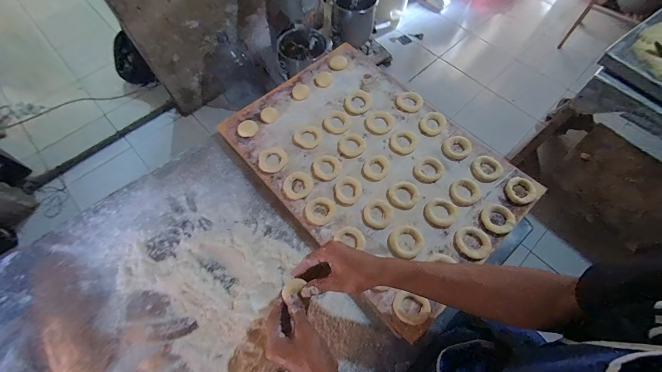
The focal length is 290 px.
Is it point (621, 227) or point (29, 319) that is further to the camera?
point (621, 227)

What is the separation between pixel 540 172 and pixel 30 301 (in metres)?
2.10

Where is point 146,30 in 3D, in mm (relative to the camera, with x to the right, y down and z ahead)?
(-937, -793, 1458)

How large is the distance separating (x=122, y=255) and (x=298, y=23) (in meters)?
1.55

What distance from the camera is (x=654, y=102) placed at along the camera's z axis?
104.6cm

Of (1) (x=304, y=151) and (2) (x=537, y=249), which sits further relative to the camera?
(2) (x=537, y=249)

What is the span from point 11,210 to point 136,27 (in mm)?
1138

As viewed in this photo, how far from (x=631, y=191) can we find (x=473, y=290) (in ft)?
5.68

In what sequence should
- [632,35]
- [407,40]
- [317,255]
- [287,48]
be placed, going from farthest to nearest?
[407,40] > [287,48] > [632,35] > [317,255]

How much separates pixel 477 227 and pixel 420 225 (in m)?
0.11

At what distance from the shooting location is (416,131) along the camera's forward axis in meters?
0.66

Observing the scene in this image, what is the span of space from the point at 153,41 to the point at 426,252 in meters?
1.71

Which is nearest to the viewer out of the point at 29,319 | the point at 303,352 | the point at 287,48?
the point at 303,352

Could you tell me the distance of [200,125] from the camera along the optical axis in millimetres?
1770

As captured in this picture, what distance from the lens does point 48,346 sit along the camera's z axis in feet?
1.60

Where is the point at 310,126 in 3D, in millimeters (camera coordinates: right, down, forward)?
(-48, -139, 667)

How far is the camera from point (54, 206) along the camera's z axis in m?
1.55

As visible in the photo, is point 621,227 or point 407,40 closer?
point 621,227

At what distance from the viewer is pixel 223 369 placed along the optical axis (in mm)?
478

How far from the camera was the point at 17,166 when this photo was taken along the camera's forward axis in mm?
1589

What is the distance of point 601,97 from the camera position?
3.621 ft

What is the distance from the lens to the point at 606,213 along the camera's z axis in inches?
61.36

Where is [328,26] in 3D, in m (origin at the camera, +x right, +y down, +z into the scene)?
(-0.016, -0.977, 1.758)
